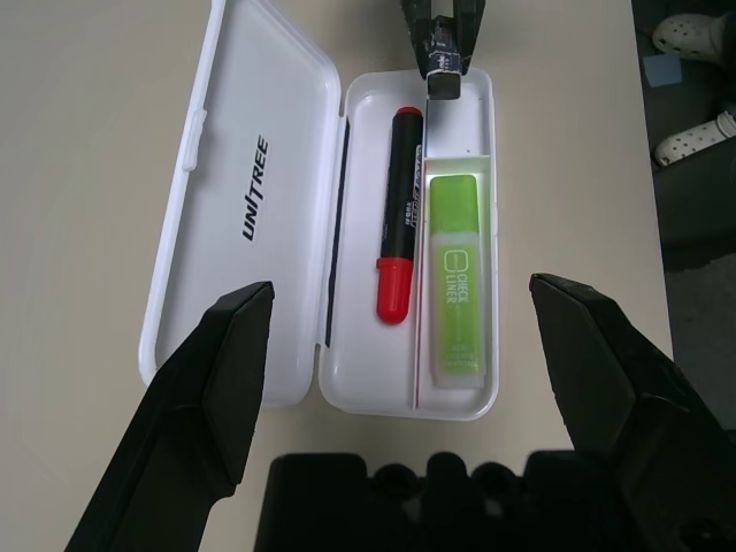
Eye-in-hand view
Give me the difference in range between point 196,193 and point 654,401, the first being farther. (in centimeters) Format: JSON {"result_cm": 11.0}
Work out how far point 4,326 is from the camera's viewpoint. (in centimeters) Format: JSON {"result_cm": 28.3}
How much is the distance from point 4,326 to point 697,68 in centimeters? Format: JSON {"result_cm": 142.5}
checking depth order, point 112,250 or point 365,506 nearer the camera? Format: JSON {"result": "point 365,506"}
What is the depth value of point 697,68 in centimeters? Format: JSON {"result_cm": 109.7}
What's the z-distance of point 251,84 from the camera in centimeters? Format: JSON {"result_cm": 21.8}
